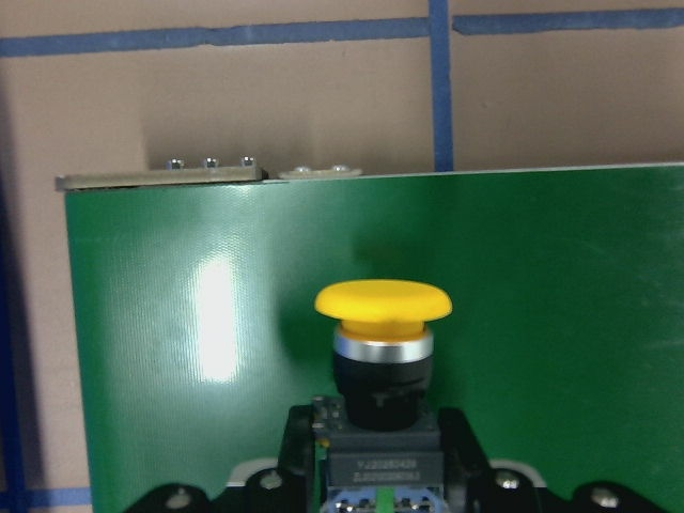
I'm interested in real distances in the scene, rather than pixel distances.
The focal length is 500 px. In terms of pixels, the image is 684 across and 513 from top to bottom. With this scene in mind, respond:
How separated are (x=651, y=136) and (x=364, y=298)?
0.206m

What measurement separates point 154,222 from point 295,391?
0.087m

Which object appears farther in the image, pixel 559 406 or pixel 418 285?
pixel 559 406

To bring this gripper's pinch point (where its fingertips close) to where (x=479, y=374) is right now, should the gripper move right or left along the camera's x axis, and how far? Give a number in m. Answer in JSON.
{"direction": "right", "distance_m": 0.042}

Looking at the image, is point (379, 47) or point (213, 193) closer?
point (213, 193)

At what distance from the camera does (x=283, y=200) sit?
0.194 m

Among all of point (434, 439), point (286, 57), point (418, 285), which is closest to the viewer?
point (434, 439)

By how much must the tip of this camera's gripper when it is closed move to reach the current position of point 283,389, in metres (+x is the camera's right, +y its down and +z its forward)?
(-0.037, -0.004, 0.040)

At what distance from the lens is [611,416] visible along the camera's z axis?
0.663ft

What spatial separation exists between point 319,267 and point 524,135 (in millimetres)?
140

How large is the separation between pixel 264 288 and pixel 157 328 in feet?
0.150

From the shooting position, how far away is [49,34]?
0.253 m

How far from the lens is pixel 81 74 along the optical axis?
255 millimetres

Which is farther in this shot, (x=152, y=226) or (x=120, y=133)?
(x=120, y=133)

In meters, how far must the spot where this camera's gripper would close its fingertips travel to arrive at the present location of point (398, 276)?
0.064

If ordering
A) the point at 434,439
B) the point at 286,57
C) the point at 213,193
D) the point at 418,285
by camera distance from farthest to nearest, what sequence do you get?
the point at 286,57 → the point at 213,193 → the point at 418,285 → the point at 434,439

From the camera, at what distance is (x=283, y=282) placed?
19.8cm

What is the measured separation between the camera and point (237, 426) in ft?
0.660

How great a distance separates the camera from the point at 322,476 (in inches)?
5.73

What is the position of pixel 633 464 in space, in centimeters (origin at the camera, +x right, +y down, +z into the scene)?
(11.8, 8.4, 20.2)

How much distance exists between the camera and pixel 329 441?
14.0cm

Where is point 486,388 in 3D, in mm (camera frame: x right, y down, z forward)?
(58, 53, 201)

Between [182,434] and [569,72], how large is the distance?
0.255 metres

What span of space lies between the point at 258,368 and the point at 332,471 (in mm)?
72

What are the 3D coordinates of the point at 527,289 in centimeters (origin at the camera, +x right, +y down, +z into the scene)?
(7.3, 1.2, 19.9)

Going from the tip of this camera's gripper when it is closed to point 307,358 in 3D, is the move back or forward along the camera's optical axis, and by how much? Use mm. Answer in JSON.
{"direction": "forward", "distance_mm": 40}

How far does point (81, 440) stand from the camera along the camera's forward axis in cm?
27.0
